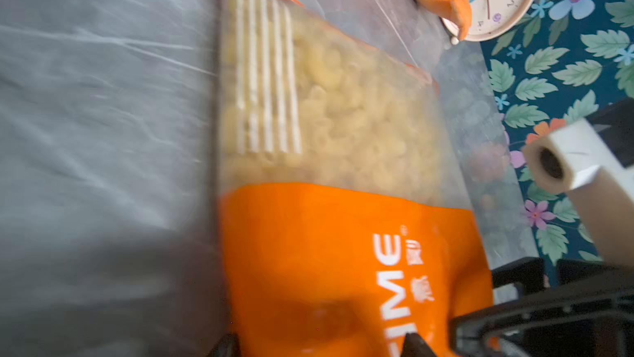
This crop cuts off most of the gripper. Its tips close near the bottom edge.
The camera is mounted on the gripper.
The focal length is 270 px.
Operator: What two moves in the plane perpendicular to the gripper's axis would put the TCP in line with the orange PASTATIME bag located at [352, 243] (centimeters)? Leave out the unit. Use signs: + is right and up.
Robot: [1.2, 2.1]
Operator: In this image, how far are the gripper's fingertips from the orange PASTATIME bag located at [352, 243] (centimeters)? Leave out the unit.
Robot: 3.8
